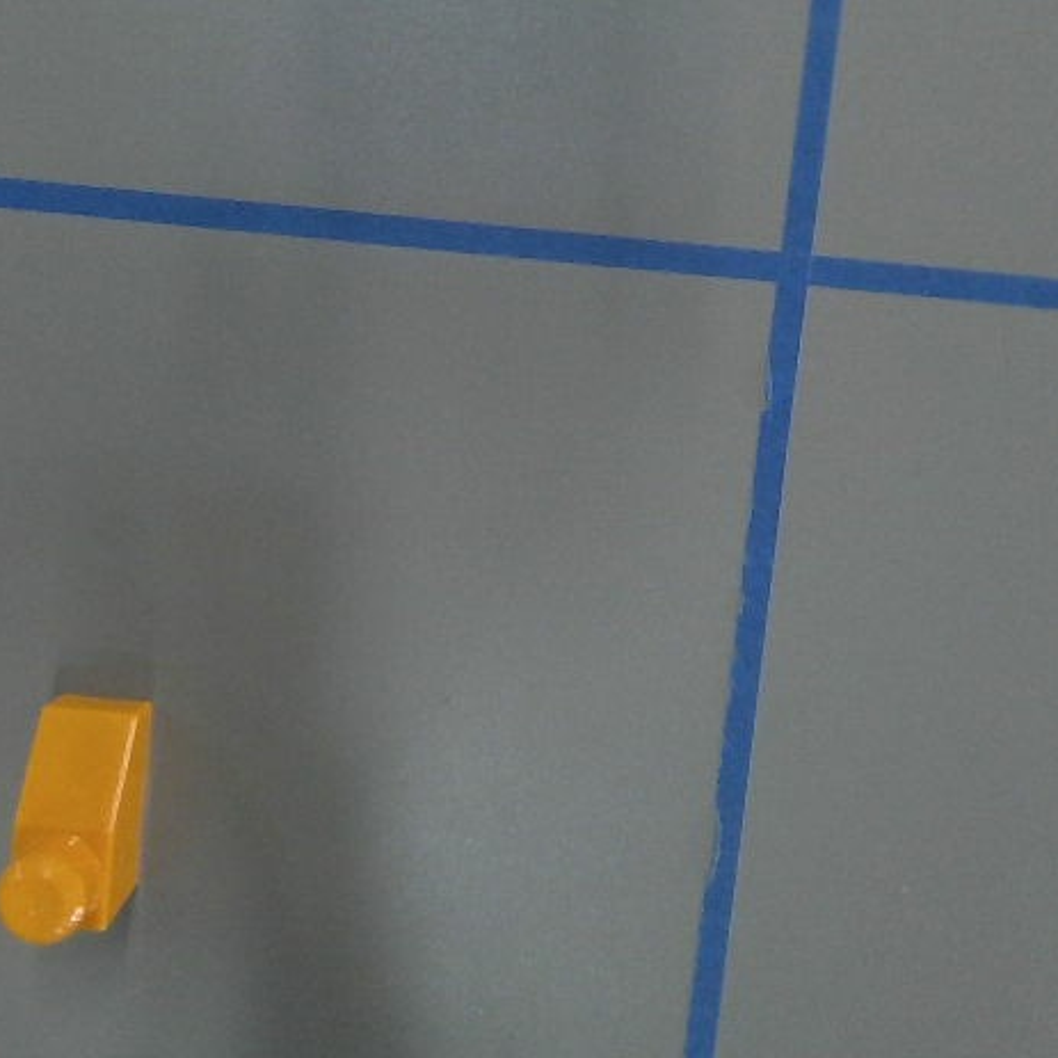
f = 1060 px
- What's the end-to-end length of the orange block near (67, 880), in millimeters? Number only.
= 73
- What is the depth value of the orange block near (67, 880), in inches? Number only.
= 12.1
